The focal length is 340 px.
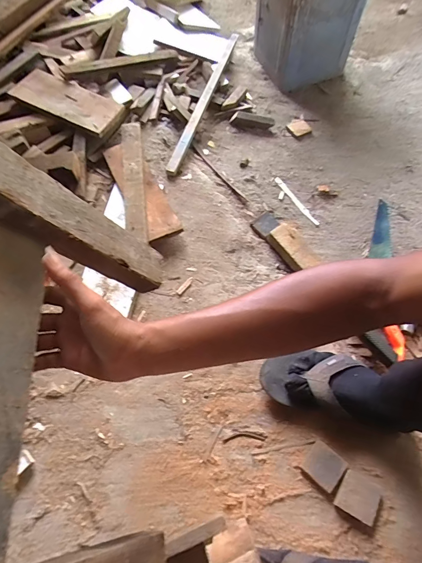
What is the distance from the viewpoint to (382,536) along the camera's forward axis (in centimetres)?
52.6

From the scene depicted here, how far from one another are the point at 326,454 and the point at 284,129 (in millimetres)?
842

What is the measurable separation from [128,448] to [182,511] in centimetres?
13.4

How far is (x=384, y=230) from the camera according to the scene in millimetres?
830

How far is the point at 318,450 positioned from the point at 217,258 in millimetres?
421

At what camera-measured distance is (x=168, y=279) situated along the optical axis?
743 millimetres

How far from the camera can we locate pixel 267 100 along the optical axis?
105.2 cm

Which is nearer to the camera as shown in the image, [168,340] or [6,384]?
[6,384]

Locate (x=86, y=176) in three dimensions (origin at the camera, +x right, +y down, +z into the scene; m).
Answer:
(-0.308, -0.259, 0.848)

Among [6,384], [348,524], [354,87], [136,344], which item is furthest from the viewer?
[354,87]

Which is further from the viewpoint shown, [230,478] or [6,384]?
[230,478]

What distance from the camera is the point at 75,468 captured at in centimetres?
57.9

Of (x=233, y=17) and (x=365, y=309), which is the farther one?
(x=233, y=17)

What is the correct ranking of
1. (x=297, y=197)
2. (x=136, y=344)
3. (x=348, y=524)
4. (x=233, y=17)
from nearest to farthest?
1. (x=136, y=344)
2. (x=348, y=524)
3. (x=297, y=197)
4. (x=233, y=17)

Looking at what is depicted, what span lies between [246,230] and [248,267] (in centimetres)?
10.7

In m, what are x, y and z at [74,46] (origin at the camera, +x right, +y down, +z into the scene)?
(-0.416, -0.719, 1.044)

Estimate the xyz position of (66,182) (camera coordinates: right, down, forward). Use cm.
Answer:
(-34.3, -23.4, 80.9)

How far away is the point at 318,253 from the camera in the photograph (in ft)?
2.609

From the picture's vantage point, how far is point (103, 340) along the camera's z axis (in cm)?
32.2

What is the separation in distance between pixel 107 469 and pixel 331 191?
0.803 meters

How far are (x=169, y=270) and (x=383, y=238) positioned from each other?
51.6 centimetres

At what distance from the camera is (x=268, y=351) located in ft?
1.173

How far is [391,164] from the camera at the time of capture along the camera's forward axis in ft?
3.072
